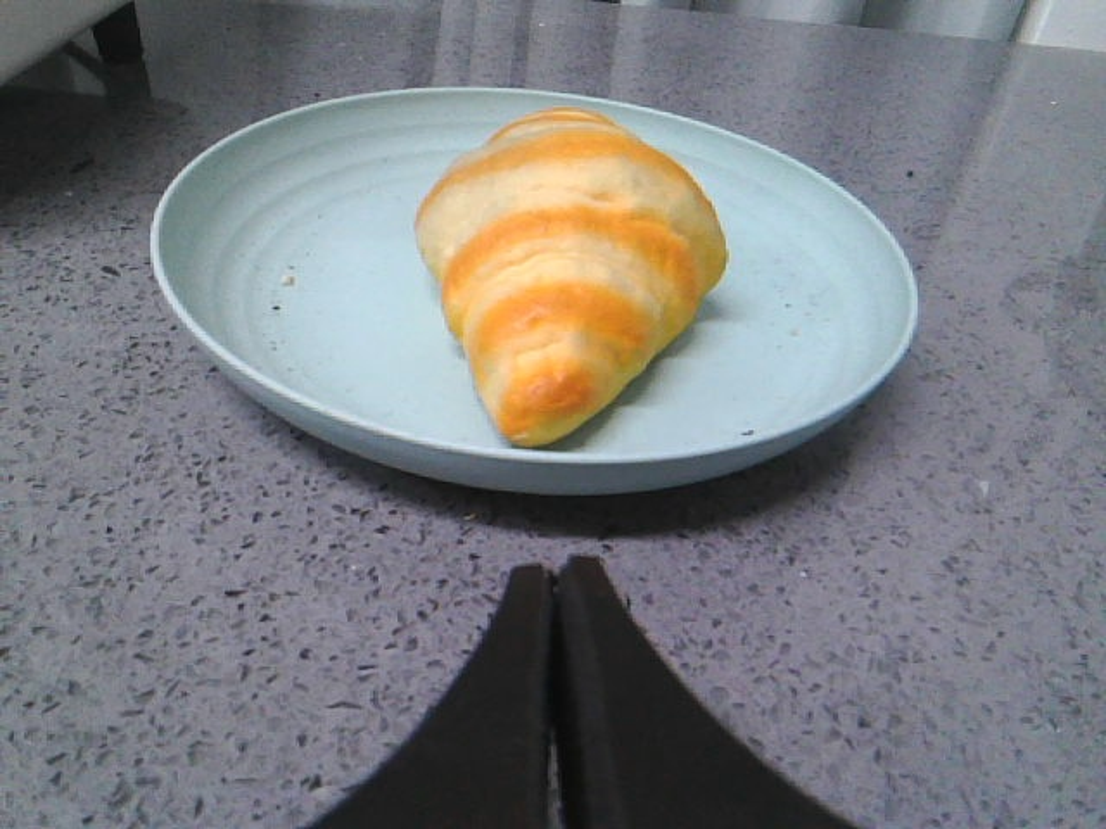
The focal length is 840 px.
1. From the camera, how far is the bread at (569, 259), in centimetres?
Approximately 20.4 centimetres.
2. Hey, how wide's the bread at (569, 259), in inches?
Roughly 3.0 inches.
